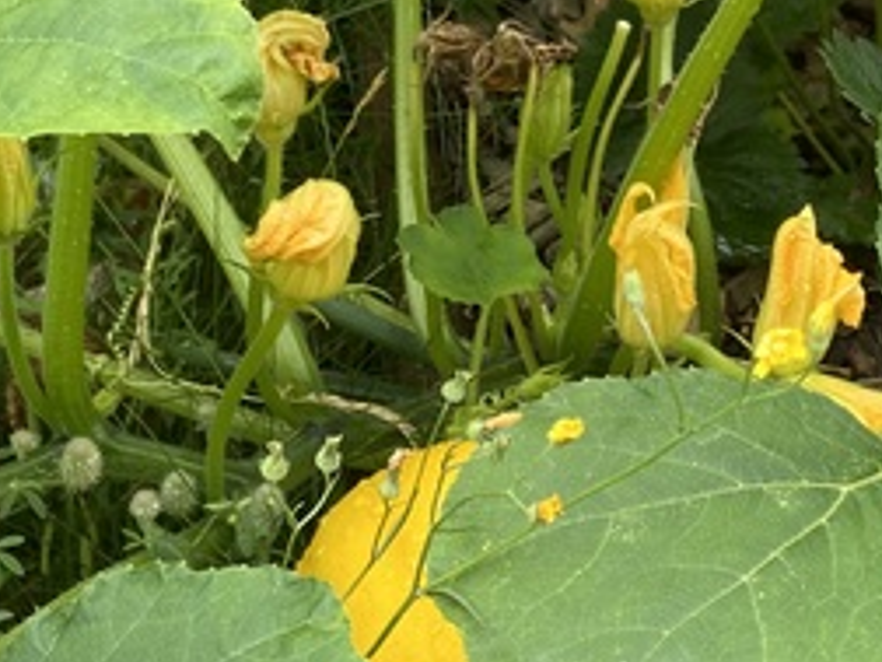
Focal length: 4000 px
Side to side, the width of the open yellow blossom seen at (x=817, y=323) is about 0.04 meters.
